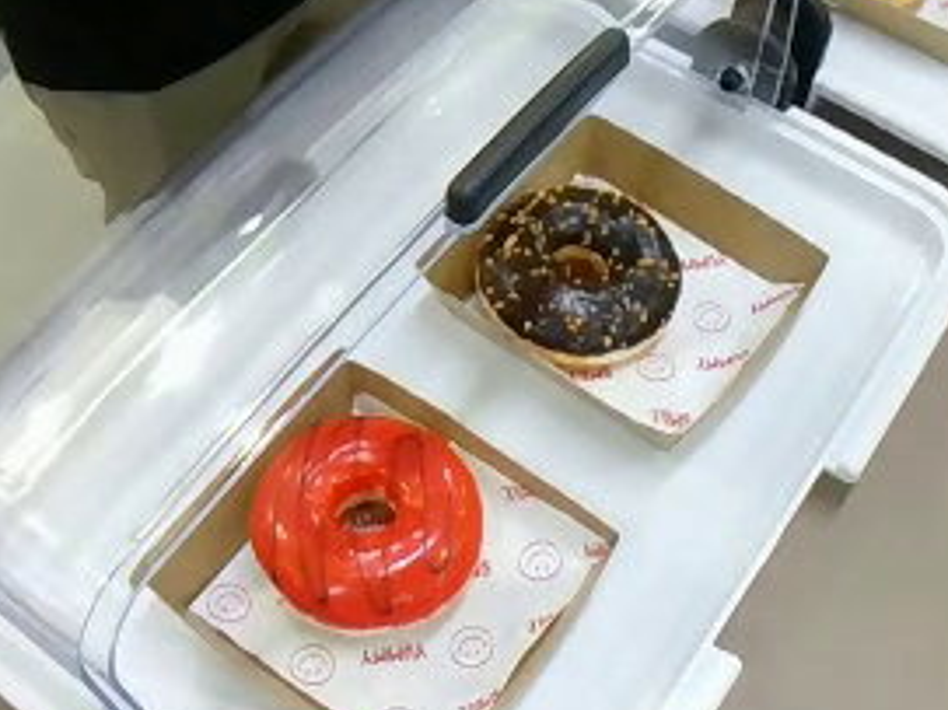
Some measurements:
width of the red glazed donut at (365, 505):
91 mm
